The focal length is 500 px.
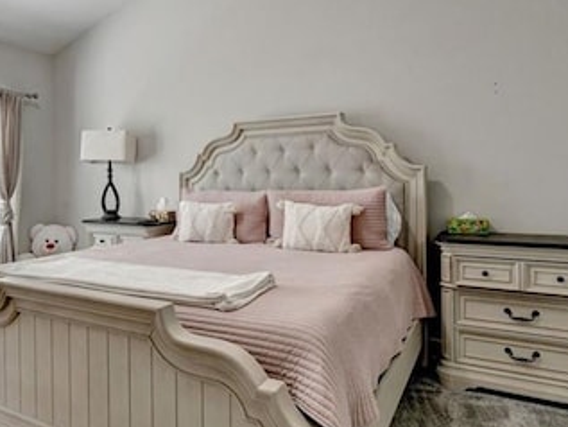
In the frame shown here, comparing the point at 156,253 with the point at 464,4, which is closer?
the point at 156,253

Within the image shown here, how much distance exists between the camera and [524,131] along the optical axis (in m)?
3.23

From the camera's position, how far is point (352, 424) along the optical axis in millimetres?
1565

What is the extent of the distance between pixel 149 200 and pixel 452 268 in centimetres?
245

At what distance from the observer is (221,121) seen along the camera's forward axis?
3921 mm

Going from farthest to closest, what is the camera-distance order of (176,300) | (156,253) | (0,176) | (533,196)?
(0,176), (533,196), (156,253), (176,300)

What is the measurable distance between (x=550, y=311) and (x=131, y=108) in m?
3.32

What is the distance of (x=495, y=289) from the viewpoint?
2.93 metres

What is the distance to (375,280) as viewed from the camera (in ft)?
7.39

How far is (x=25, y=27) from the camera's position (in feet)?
13.0

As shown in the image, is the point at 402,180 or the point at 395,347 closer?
the point at 395,347

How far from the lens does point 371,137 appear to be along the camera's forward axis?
11.2ft

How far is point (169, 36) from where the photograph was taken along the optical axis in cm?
403

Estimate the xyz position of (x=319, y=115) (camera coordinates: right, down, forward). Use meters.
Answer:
(0.22, -0.69, 3.54)

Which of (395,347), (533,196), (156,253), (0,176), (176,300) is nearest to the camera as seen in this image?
(176,300)

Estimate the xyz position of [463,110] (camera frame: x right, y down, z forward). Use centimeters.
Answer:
(108, -65, 333)

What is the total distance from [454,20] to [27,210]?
3.81 metres

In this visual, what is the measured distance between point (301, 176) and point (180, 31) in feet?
5.41

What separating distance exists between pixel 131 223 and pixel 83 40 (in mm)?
1959

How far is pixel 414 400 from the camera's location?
9.23ft

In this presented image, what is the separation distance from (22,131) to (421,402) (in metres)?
3.83

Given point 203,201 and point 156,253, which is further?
point 203,201

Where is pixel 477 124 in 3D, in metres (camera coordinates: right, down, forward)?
(1.15, -0.56, 3.31)
